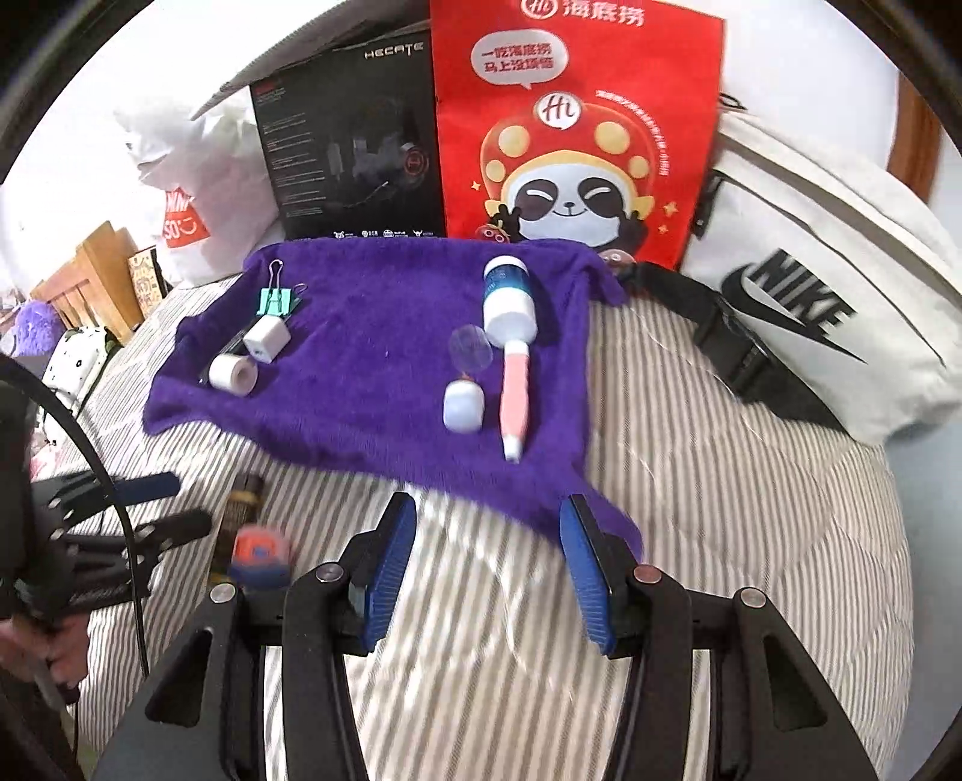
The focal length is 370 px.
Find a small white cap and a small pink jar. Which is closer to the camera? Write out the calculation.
Small white cap: pixel (463, 406), depth: about 20.8 cm
Small pink jar: pixel (262, 556), depth: about 15.8 cm
Comparison: 15.8 < 20.8
Closer to the camera: small pink jar
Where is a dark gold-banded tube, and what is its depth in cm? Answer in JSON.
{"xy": [238, 511], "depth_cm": 18.2}
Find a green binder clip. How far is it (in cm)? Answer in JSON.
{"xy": [278, 299], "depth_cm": 29.3}
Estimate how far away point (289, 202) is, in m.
0.332
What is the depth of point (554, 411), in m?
0.209
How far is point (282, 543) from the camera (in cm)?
16.6
